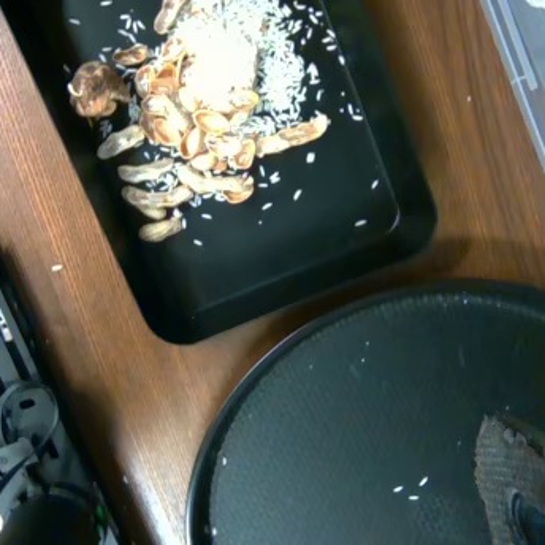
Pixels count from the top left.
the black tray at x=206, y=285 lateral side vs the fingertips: Left
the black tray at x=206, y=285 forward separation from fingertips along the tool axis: 239 millimeters
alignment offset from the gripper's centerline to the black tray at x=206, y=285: Left by 16 millimeters and down by 99 millimeters
